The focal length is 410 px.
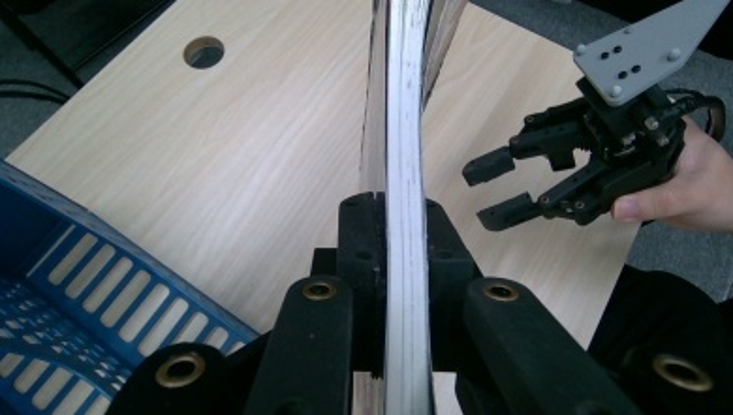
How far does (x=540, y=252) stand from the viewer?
1.345ft

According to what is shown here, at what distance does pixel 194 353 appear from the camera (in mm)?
62

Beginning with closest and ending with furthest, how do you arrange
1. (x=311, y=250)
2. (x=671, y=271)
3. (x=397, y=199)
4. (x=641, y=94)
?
(x=397, y=199), (x=641, y=94), (x=311, y=250), (x=671, y=271)

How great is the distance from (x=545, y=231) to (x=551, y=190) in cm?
14.3

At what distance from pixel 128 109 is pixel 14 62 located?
121.9cm

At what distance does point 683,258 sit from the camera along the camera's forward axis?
3.673 feet

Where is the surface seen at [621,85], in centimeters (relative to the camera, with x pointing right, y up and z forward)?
(15.3, 7.4, 25.0)

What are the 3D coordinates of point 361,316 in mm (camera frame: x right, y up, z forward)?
(-1, -22, 82)

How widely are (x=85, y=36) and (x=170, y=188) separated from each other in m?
1.22

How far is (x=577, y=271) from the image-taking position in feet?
1.33

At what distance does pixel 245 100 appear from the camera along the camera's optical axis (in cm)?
46.0

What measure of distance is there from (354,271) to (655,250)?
51.58 inches

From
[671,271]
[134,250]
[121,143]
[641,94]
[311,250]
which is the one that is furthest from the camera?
[671,271]

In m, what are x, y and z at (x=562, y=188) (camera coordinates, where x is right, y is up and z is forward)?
(0.136, 0.013, 0.286)

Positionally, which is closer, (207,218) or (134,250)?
(134,250)

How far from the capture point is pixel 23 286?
364 mm

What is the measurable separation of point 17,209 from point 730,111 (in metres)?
1.69

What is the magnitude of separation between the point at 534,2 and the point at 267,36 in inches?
46.72

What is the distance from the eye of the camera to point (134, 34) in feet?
4.13

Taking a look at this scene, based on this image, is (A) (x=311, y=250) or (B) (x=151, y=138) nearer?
(A) (x=311, y=250)

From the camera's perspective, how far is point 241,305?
1.252 ft

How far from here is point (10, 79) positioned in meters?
1.23
